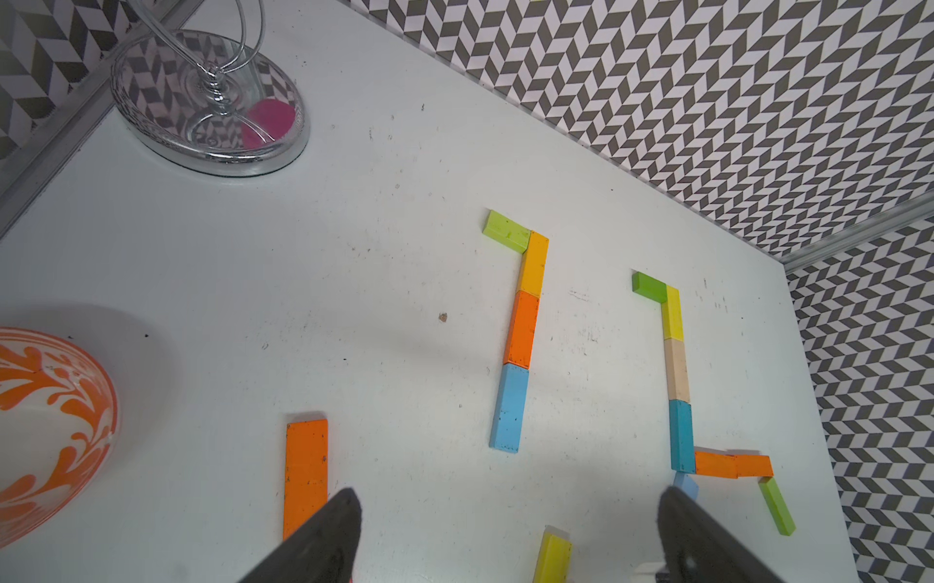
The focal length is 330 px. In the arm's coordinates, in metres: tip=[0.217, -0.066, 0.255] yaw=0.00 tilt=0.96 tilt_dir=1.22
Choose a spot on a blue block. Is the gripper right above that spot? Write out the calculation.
Blue block: pixel (513, 377)
Going straight down, the gripper lands at: (375, 471)
Offset right in the picture ≈ 0.134 m
Offset up in the picture ≈ 0.087 m
Picture right, in the arm's axes = (cos(yaw), sin(yaw)) = (cos(0.00), sin(0.00)) = (1.000, 0.000)
Picture up, in the arm's axes = (-sin(yaw), cos(yaw)) = (0.000, 1.000)
Move = offset right × picture right + offset up × picture up = 0.134 × (1.000, 0.000) + 0.087 × (0.000, 1.000) = (0.134, 0.087) m
Goal = tip + move = (0.217, -0.066) + (0.134, 0.087) = (0.351, 0.021) m
Length of the move = √(0.134² + 0.087²) = 0.160 m
Lined up (within 0.02 m)? 0.160 ≥ 0.02, so no
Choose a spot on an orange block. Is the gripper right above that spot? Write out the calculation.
Orange block: pixel (306, 436)
Going straight down, the gripper lands at: (375, 471)
Offset right in the picture ≈ -0.059 m
Offset up in the picture ≈ 0.026 m
Picture right, in the arm's axes = (cos(yaw), sin(yaw)) = (cos(0.00), sin(0.00)) = (1.000, 0.000)
Picture up, in the arm's axes = (-sin(yaw), cos(yaw)) = (0.000, 1.000)
Move = offset right × picture right + offset up × picture up = -0.059 × (1.000, 0.000) + 0.026 × (0.000, 1.000) = (-0.059, 0.026) m
Goal = tip + move = (0.217, -0.066) + (-0.059, 0.026) = (0.158, -0.040) m
Length of the move = √((-0.059)² + 0.026²) = 0.064 m
Lined up (within 0.02 m)? 0.064 ≥ 0.02, so no
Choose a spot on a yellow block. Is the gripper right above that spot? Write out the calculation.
Yellow block: pixel (533, 258)
Going straight down, the gripper lands at: (375, 471)
Offset right in the picture ≈ 0.167 m
Offset up in the picture ≈ 0.238 m
Picture right, in the arm's axes = (cos(yaw), sin(yaw)) = (cos(0.00), sin(0.00)) = (1.000, 0.000)
Picture up, in the arm's axes = (-sin(yaw), cos(yaw)) = (0.000, 1.000)
Move = offset right × picture right + offset up × picture up = 0.167 × (1.000, 0.000) + 0.238 × (0.000, 1.000) = (0.167, 0.238) m
Goal = tip + move = (0.217, -0.066) + (0.167, 0.238) = (0.384, 0.172) m
Length of the move = √(0.167² + 0.238²) = 0.291 m
Lined up (within 0.02 m)? 0.291 ≥ 0.02, so no
